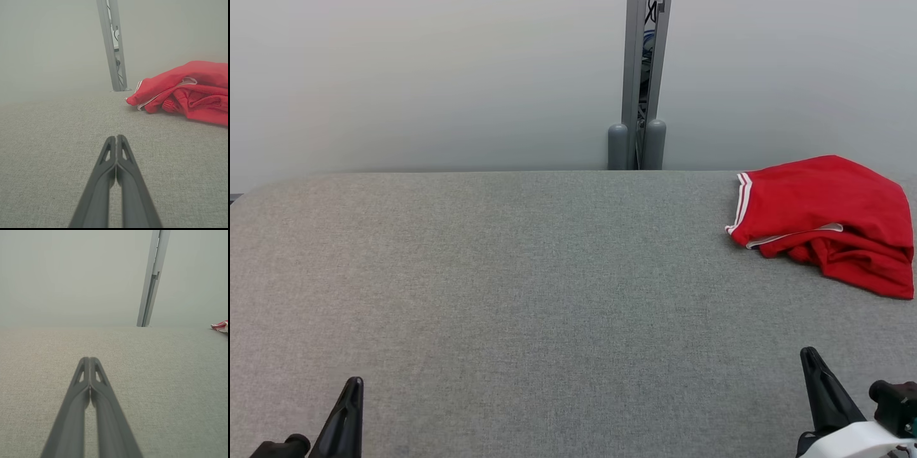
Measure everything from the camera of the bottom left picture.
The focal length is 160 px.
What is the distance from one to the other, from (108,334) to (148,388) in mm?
208

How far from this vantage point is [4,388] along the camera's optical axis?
0.762 ft

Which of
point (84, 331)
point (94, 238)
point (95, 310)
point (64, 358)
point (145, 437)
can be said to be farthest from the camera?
point (95, 310)

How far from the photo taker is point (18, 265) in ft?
1.938

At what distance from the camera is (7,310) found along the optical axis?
68.2 centimetres

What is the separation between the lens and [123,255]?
25.70 inches

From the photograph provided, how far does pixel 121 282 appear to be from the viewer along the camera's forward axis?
0.709 meters

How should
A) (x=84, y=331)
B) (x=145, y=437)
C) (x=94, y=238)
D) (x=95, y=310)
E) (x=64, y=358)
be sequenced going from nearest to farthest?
(x=145, y=437), (x=64, y=358), (x=84, y=331), (x=94, y=238), (x=95, y=310)

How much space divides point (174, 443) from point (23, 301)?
754 mm

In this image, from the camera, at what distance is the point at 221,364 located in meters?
0.337

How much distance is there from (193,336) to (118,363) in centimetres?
26.8

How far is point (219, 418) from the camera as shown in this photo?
0.229m

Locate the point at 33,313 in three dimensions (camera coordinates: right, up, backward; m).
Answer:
(-0.390, 0.146, -0.713)

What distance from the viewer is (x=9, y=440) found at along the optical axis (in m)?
0.168

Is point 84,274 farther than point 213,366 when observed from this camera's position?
Yes

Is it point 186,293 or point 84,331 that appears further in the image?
point 186,293

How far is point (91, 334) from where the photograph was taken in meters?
0.429

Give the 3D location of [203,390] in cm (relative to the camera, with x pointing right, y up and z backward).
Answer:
(14.1, -7.4, -26.8)

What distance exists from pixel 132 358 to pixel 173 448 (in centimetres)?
16.7

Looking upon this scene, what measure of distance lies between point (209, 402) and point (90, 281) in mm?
615

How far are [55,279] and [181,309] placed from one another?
2.078ft

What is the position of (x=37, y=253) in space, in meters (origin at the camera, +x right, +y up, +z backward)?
(-0.307, 0.366, -0.584)

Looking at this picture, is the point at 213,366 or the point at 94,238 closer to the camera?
the point at 213,366
